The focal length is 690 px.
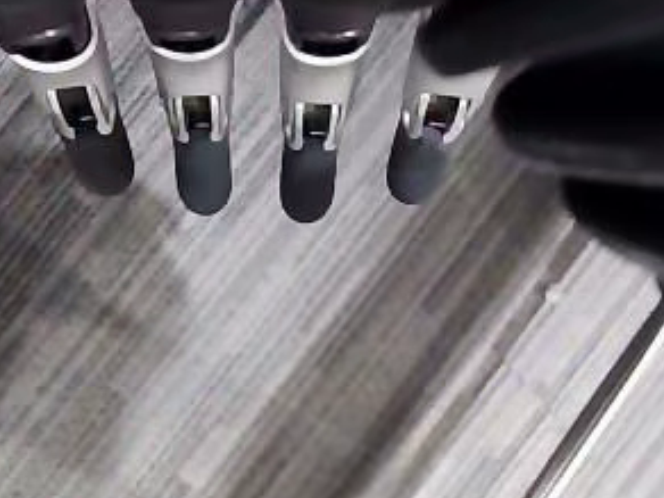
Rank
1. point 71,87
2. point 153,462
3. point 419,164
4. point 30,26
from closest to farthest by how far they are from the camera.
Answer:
point 30,26 < point 71,87 < point 419,164 < point 153,462

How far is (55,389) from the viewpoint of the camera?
0.624m

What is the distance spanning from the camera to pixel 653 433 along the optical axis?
1019 mm

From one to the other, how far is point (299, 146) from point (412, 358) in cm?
66.7

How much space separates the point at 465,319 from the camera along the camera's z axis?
0.836 meters

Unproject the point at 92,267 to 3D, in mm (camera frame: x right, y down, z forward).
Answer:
(-221, 17, 632)

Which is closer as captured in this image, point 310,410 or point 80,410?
point 80,410

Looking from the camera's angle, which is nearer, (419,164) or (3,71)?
(419,164)

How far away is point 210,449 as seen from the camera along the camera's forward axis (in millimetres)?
702

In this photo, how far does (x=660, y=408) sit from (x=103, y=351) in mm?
802

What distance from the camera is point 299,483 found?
2.476ft

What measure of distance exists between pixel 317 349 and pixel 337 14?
65.3 cm

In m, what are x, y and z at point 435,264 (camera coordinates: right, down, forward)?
(0.118, 0.021, 0.807)

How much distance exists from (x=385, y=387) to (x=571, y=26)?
29.61 inches

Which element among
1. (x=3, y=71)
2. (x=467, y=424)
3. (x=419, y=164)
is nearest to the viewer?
(x=419, y=164)

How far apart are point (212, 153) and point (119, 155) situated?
0.070ft

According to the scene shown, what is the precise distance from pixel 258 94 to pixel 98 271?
8.91 inches

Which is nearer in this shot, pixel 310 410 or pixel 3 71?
pixel 3 71

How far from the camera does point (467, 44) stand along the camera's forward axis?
76mm

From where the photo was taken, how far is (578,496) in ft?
3.153

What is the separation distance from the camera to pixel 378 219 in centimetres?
76.7

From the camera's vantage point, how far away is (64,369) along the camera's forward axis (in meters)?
0.627

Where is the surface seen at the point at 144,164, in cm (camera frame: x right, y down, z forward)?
(-17.2, -7.5, 64.7)
